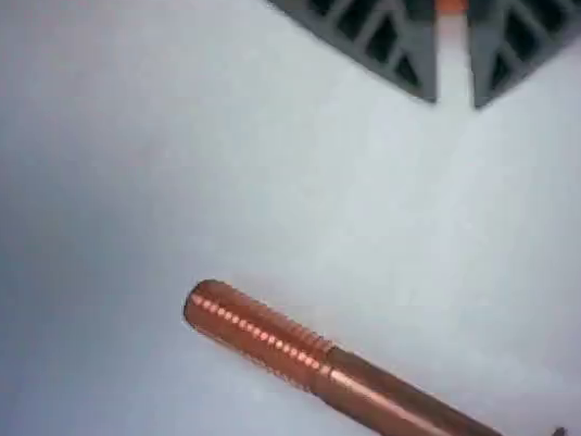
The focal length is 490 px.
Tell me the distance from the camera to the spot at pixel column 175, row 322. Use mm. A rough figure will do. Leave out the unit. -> 181
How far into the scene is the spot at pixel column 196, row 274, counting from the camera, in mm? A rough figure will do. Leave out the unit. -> 181
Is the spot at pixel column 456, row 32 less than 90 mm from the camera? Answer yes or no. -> No.
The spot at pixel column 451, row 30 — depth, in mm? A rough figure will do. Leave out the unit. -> 190
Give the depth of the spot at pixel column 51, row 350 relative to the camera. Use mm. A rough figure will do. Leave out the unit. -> 174
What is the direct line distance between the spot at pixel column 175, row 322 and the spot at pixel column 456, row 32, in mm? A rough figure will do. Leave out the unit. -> 154
